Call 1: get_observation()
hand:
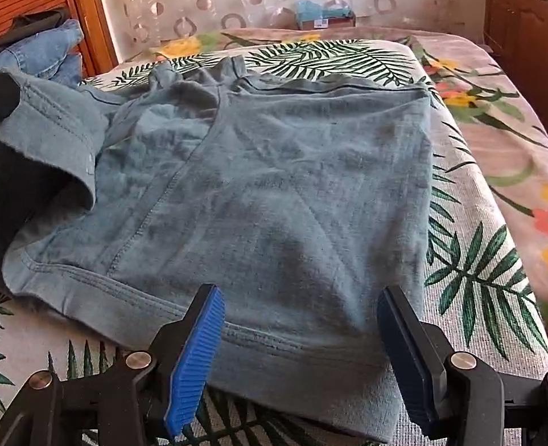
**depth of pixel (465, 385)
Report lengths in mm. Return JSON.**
{"result_mm": 62}

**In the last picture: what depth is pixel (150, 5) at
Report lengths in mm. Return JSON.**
{"result_mm": 1869}

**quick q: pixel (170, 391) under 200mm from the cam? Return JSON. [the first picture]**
{"result": true}

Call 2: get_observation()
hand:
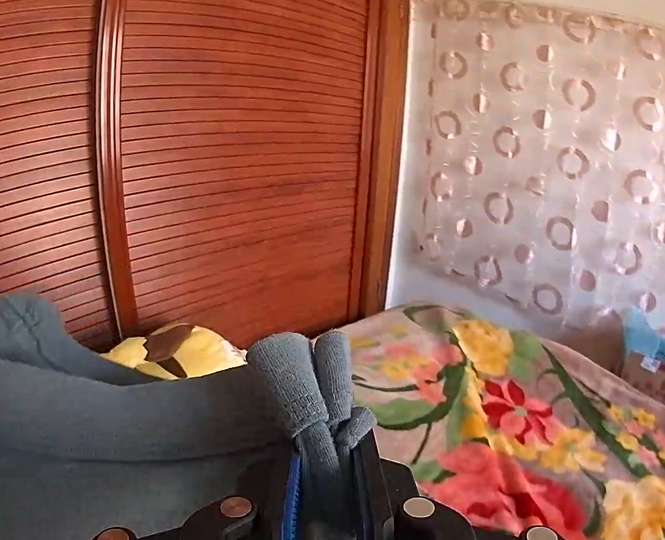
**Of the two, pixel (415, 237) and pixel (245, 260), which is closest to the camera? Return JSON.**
{"result": "pixel (245, 260)"}

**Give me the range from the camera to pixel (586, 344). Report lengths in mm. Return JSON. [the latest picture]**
{"result_mm": 1542}

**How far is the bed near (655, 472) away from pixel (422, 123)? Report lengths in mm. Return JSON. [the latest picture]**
{"result_mm": 1806}

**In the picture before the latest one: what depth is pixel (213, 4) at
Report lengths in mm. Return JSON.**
{"result_mm": 1846}

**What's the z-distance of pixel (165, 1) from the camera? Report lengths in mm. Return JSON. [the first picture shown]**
{"result_mm": 1851}

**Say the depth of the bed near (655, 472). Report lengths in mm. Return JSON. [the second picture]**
{"result_mm": 613}

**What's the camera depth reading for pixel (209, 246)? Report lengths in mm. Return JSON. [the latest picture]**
{"result_mm": 860}

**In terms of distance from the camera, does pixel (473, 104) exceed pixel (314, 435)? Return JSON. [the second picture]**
{"result": true}

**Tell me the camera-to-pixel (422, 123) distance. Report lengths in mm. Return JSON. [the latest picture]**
{"result_mm": 1966}

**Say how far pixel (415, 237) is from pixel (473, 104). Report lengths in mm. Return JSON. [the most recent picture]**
{"result_mm": 771}

